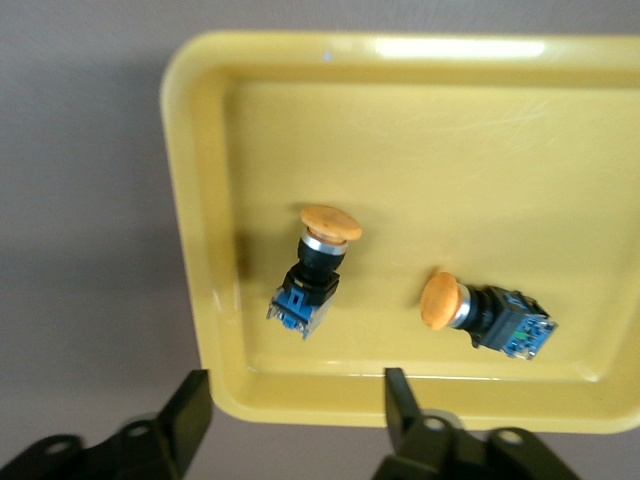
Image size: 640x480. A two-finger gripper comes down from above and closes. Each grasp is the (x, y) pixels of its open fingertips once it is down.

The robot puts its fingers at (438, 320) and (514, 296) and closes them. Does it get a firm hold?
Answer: No

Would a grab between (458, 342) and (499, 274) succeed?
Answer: Yes

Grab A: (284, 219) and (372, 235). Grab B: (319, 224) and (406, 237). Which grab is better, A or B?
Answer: A

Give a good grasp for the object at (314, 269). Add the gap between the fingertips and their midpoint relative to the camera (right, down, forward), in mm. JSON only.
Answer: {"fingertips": [[273, 253], [357, 279]], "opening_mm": 58, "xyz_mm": [-4, 16, 253]}

